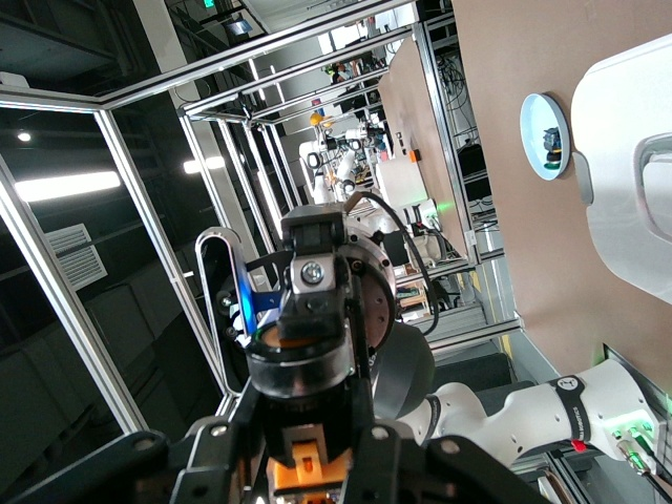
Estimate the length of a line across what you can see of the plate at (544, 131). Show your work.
Physical size ≈ 17.7 cm
Edges: (534, 93), (555, 177)
Size in pixels = √((555 - 534)² + (177 - 93)²) = 87 px
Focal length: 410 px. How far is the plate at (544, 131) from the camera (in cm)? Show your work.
Distance = focal length × physical size / size in pixels = 410 × 17.7 / 87 = 83.4 cm
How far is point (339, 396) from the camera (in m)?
0.13
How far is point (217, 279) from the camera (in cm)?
26.9
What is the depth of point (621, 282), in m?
0.74
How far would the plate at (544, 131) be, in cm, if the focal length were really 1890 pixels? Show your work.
Distance = focal length × physical size / size in pixels = 1890 × 17.7 / 87 = 384.5 cm
